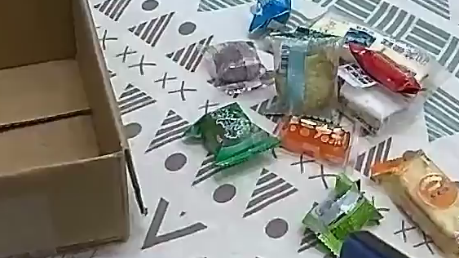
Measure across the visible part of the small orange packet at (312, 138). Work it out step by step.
Actual size: about 5.6 cm
Edges: (278, 130), (349, 148)
Apparent size = sqrt((349 - 278)^2 + (148 - 130)^2) = 73 px
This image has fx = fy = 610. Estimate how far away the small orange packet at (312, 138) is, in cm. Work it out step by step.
Depth = focal length * actual size / apparent size = 610 * 5.6 / 73 = 46.8 cm
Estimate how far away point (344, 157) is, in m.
0.441
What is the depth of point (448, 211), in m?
0.383
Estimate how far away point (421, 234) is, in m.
0.398
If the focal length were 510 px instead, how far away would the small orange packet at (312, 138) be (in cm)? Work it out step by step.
Depth = focal length * actual size / apparent size = 510 * 5.6 / 73 = 39.1 cm
